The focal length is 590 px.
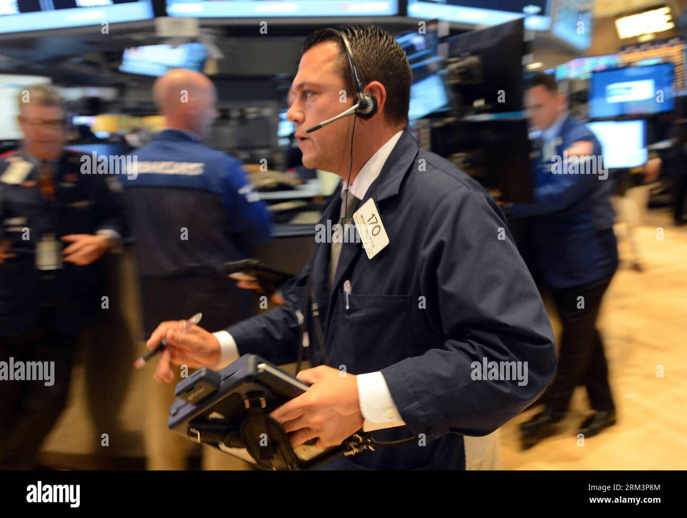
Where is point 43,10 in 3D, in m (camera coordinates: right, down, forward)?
(-1.59, -1.31, 3.12)

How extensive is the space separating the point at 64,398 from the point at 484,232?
243 centimetres

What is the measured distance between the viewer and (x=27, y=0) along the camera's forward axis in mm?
3105

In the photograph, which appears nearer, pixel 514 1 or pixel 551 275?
pixel 551 275

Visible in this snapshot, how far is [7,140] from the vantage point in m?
4.29

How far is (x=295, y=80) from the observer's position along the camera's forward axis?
1.31 metres

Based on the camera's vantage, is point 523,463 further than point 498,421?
Yes

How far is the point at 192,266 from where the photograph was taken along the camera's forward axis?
8.05 feet

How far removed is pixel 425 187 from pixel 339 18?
2385mm

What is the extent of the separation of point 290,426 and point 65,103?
221cm

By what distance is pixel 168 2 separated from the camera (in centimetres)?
305

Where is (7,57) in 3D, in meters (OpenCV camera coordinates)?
(-2.26, -1.35, 3.96)

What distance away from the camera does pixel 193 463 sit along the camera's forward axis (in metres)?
2.81

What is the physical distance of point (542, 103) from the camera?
3.14 metres

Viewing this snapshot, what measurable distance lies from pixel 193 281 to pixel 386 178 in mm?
1488

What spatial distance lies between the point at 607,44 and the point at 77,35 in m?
8.97

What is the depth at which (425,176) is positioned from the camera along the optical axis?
117 centimetres

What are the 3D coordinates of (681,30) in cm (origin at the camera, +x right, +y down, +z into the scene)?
(487, -329, 850)

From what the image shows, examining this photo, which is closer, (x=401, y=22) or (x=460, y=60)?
(x=460, y=60)

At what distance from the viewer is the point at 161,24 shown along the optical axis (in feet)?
10.1

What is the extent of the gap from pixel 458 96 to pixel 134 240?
1529mm

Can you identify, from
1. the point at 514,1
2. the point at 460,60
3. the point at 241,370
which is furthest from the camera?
the point at 514,1

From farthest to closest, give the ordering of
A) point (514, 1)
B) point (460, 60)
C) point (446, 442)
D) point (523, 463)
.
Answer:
point (514, 1)
point (523, 463)
point (460, 60)
point (446, 442)
